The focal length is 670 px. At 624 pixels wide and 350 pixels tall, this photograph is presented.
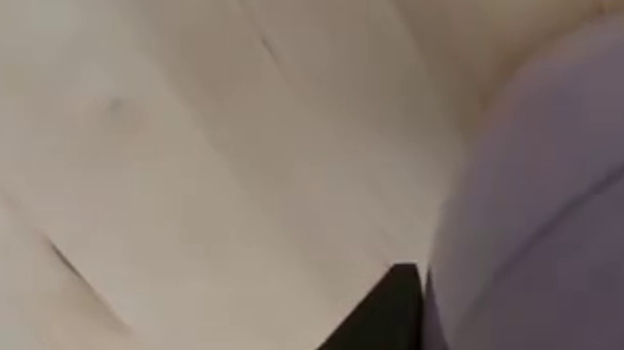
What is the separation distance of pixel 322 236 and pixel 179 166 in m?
0.032

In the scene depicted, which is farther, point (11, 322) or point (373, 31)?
point (11, 322)

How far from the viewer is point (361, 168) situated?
13.1 centimetres

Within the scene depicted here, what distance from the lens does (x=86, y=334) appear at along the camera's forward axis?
15.7cm

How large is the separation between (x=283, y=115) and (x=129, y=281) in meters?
0.053

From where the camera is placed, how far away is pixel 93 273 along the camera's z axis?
15.0 cm

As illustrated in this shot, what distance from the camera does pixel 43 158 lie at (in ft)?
0.455

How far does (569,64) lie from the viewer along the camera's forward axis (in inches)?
4.30

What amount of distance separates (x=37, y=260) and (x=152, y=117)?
4.5cm

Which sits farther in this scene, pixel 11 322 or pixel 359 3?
pixel 11 322

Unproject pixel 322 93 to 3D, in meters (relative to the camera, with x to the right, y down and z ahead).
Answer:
(0.002, -0.015, 0.125)

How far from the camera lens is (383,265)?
140 millimetres

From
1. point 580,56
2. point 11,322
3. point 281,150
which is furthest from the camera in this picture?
point 11,322

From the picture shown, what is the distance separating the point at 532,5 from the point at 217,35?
0.187 feet

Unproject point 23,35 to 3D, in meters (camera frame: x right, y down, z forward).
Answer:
(-0.053, -0.026, 0.128)

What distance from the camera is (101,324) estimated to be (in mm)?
156

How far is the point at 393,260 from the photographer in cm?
13.9

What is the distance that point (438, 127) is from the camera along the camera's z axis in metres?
0.125

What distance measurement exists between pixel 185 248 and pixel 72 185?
0.026m

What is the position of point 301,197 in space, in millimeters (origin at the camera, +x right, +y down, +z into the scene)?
(-2, 5, 135)

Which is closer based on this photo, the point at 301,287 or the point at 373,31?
the point at 373,31

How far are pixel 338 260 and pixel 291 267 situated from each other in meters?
0.010

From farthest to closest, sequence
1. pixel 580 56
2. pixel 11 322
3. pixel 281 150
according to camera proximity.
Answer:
pixel 11 322 > pixel 281 150 > pixel 580 56
